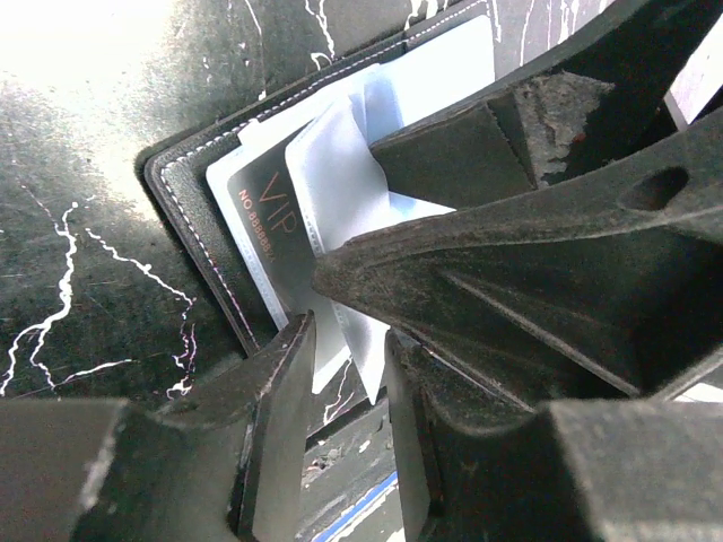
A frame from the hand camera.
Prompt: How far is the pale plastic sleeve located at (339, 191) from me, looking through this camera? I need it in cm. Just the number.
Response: 12.7

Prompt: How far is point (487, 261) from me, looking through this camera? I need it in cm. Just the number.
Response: 9.6

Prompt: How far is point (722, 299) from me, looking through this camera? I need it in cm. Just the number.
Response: 7.7

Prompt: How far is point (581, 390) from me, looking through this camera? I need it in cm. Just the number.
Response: 10.4

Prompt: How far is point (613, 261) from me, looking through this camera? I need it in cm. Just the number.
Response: 8.7

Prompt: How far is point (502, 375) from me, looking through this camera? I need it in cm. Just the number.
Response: 10.9

